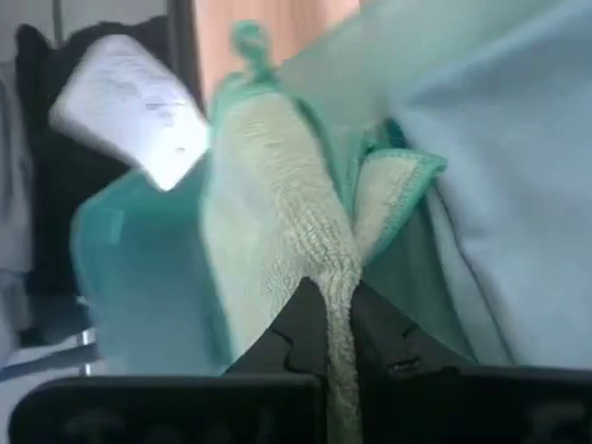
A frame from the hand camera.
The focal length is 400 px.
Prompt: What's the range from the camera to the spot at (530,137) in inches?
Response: Approximately 6.0 in

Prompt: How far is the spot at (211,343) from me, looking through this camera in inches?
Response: Approximately 8.7 in

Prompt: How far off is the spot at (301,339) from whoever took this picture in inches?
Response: Approximately 2.7 in

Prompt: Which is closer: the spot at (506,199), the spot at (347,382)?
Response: The spot at (347,382)

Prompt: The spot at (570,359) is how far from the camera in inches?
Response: Approximately 5.6 in

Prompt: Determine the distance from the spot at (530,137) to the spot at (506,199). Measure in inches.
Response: Approximately 1.0 in

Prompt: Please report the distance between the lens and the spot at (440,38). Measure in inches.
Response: Approximately 6.6 in

